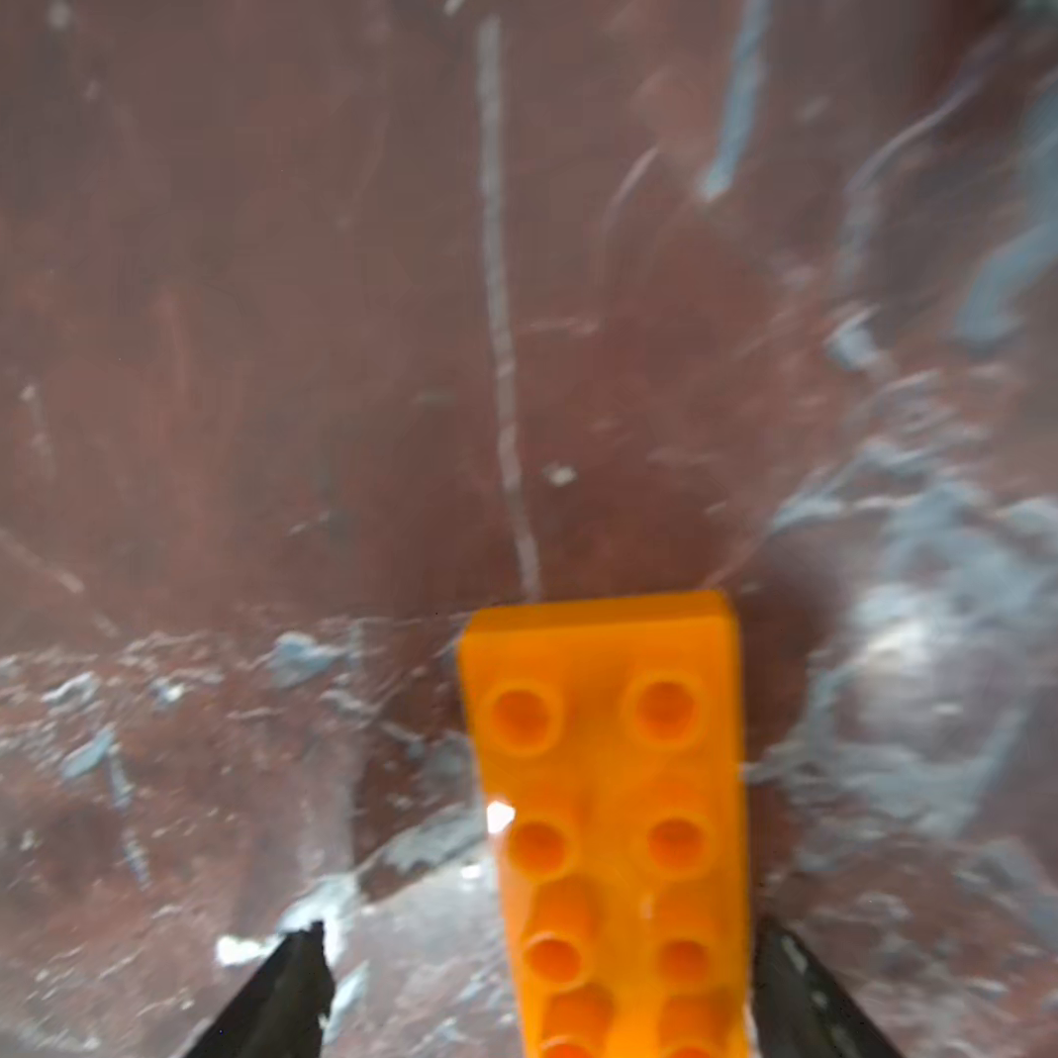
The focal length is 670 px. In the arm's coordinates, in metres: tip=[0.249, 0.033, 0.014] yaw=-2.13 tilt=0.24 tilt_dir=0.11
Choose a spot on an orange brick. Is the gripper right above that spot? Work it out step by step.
Orange brick: pixel (600, 686)
Going straight down, the gripper lands at: (539, 963)
Offset right in the image ~ 0.008 m
Offset up in the image ~ 0.044 m
Image right, in the arm's axes = (cos(yaw), sin(yaw)) = (cos(-2.13), sin(-2.13)) = (-0.531, -0.848)
Image up, in the arm's axes = (-sin(yaw), cos(yaw)) = (0.848, -0.531)
Move = offset right * image right + offset up * image up = 0.008 * (-0.531, -0.848) + 0.044 * (0.848, -0.531) = (0.033, -0.030) m
Goal = tip + move = (0.249, 0.033) + (0.033, -0.030) = (0.282, 0.003) m
Length of the move = sqrt(0.033**2 + (-0.030)**2) = 0.045 m
Lined up (within 0.02 m)? 0.045 >= 0.02, so no
